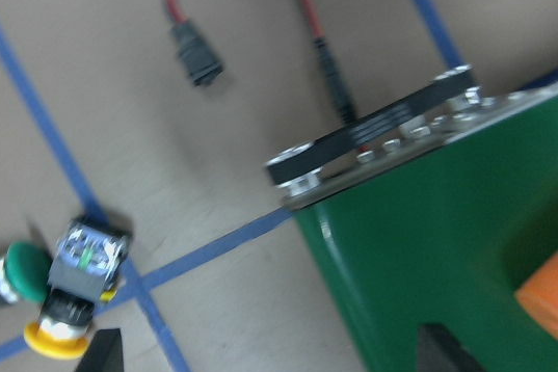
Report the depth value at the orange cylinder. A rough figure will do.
9 inches

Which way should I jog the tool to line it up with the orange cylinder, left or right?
right

